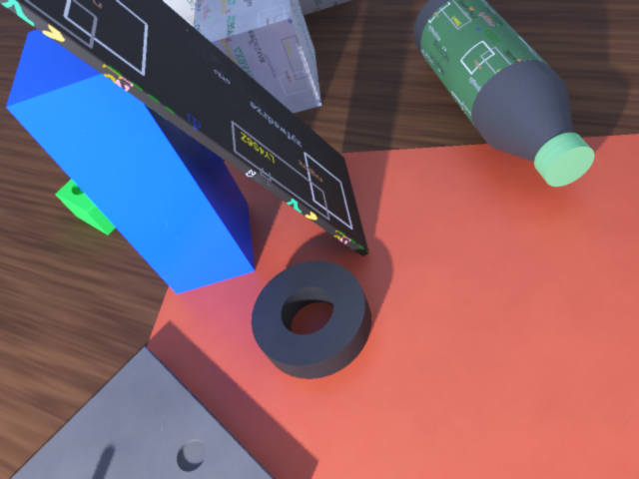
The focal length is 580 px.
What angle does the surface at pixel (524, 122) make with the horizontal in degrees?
43
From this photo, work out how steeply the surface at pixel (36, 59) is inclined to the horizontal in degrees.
0
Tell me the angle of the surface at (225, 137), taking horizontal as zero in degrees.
67
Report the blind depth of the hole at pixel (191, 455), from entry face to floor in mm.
3
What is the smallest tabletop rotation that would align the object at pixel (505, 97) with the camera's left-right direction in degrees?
74
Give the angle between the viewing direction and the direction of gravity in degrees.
39
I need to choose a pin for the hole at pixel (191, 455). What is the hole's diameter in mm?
17
